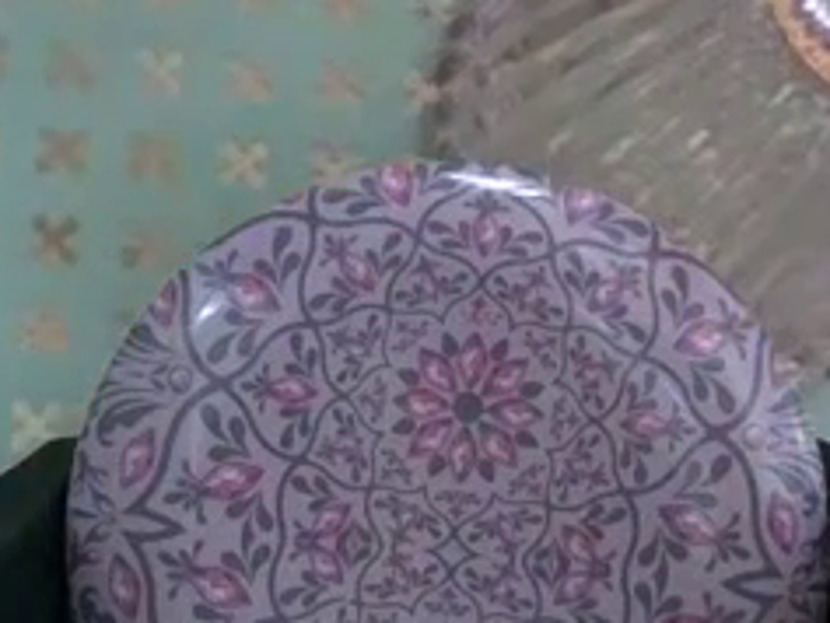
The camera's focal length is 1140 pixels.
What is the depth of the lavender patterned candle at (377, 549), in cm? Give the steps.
Actual span ≈ 5.8 cm
Edge pixels: (71, 549), (824, 549)
Span in the image = 824 - 71 = 753 px
Distance from the camera = focal length · actual span / span in the image = 1140 · 5.8 / 753 = 8.8 cm
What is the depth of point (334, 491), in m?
0.086
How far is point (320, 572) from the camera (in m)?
0.086
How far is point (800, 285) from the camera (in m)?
0.130
